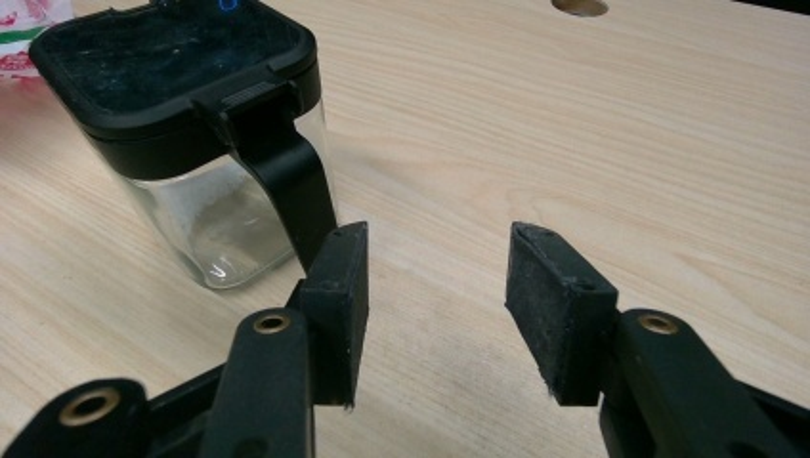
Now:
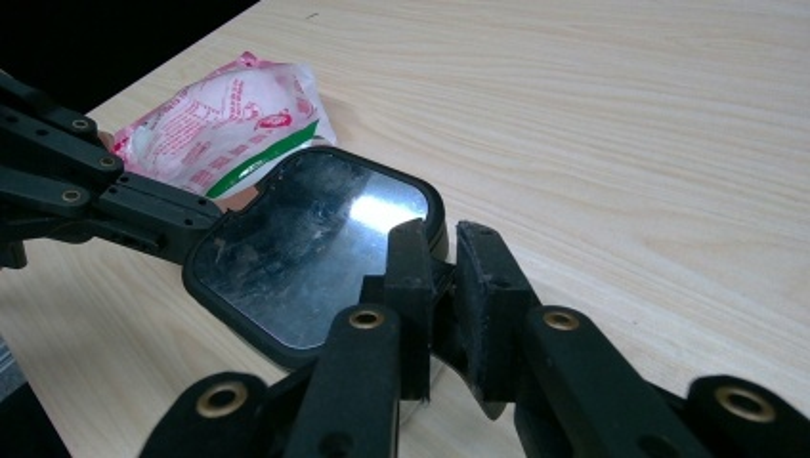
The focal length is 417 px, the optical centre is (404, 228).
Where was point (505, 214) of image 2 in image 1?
hidden
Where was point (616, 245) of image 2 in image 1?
[346, 165]
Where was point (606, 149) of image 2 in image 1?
[364, 92]
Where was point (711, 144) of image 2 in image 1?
[450, 93]
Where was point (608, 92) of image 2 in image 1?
[381, 50]
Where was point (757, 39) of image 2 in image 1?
[508, 23]
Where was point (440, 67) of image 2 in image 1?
hidden
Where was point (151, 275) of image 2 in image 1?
out of view
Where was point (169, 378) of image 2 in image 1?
out of view
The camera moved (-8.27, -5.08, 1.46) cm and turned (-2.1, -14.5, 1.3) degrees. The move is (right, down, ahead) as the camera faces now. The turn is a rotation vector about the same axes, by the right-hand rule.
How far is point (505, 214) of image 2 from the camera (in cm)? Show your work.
Same point in image 1: hidden, so can't triangulate
Depth: about 23.6 cm
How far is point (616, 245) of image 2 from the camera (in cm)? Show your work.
Same point in image 1: (346, 165)
Lens distortion: small
With the camera's turn undone = (346, 165) rotated by (2.1, 14.5, -1.3) degrees = (450, 150)
Parallax in x = 450 - 616 = -166 px
Pixels from centre = 450 - 404 = 46 px
Depth = (focal length * move right - pixels from centre * move ahead) / parallax = (417 * (-8.27) - 46 * 1.46) / (-166) = (-3448.59 - 67.16) / (-166) = -3515.75 / (-166) = 21.2 cm
